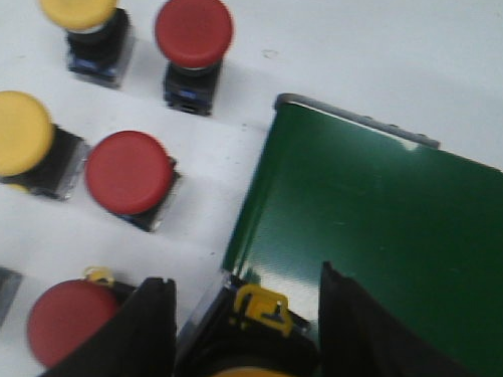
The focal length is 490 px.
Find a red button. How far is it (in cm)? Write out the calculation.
Position in the image: (195, 28)
Edges: (156, 30), (232, 30)
Span in the image = 232 − 156 = 76 px
Real span ≈ 3.6 cm
Distance = focal length × real span / span in the image = 490 × 3.6 / 76 = 23.2 cm
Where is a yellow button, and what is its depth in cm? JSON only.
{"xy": [9, 127], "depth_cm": 22.2}
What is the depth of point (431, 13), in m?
0.33
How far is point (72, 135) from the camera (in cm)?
26.5
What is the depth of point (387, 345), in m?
0.09
